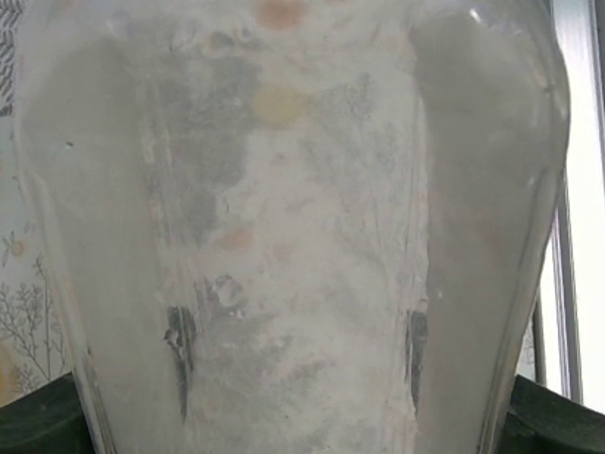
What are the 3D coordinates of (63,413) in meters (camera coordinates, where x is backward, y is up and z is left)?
(-0.076, -0.025, 0.032)

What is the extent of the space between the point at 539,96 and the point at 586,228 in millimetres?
78

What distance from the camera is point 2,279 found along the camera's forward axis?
357mm

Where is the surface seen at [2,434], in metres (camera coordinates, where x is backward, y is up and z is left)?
(-0.069, -0.025, 0.037)

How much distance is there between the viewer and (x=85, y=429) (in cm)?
7.7

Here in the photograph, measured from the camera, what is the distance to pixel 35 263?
1.166 ft

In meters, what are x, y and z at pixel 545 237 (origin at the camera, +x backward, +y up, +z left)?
(-0.320, -0.006, -0.135)

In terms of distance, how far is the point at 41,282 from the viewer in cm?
35.3

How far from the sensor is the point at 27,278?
355mm

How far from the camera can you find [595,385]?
1.006ft

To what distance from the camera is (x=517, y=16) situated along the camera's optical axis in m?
0.330

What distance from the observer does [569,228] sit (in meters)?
0.319

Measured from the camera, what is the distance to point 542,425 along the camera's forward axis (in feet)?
0.242
